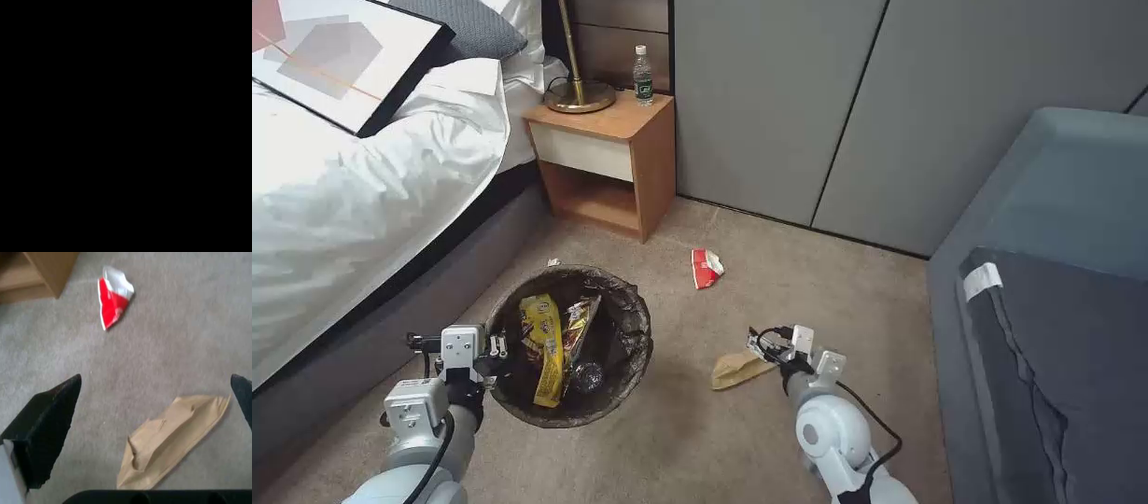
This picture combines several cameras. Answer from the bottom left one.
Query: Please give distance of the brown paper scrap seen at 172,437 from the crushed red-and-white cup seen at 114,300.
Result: 329 mm
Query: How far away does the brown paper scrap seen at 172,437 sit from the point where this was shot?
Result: 292 mm
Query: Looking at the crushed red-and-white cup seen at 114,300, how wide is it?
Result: 105 mm
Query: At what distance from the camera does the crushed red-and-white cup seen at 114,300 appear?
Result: 478 mm
